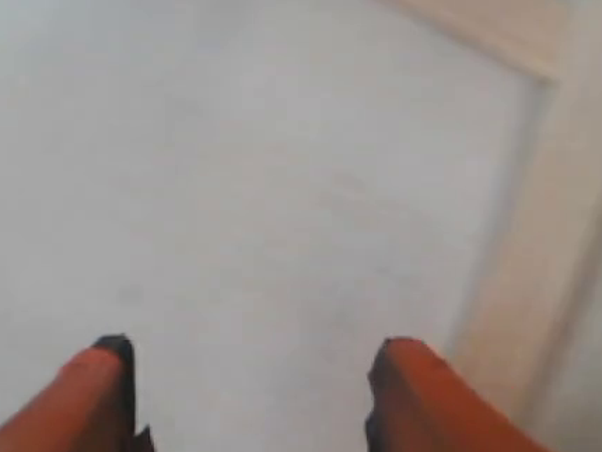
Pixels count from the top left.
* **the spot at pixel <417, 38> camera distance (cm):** 17.0
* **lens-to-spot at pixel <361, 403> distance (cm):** 18.5
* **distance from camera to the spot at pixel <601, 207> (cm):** 17.5
